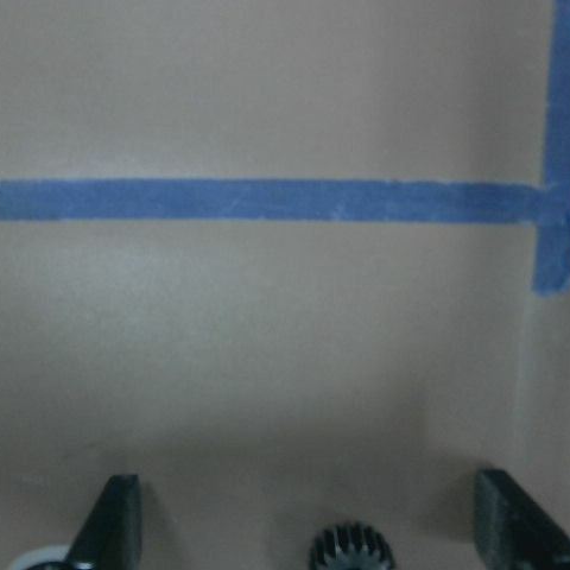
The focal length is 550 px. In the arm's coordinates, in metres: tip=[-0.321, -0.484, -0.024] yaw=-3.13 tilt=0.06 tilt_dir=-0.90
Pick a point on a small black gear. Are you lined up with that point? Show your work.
Small black gear: pixel (354, 545)
Going straight down, the gripper lands at: (303, 484)
Offset right in the picture ≈ 0.012 m
Offset up in the picture ≈ -0.006 m
Picture right, in the arm's axes = (cos(yaw), sin(yaw)) = (cos(-3.13), sin(-3.13)) = (-1.000, -0.012)
Picture up, in the arm's axes = (-sin(yaw), cos(yaw)) = (0.012, -1.000)
Move = offset right * picture right + offset up * picture up = 0.012 * (-1.000, -0.012) + (-0.006) * (0.012, -1.000) = (-0.012, 0.006) m
New position = tip + move = (-0.321, -0.484) + (-0.012, 0.006) = (-0.333, -0.478) m
Distance to move = sqrt((-0.012)^2 + 0.006^2) = 0.013 m
Lined up (within 0.02 m)? 0.013 < 0.02, so yes
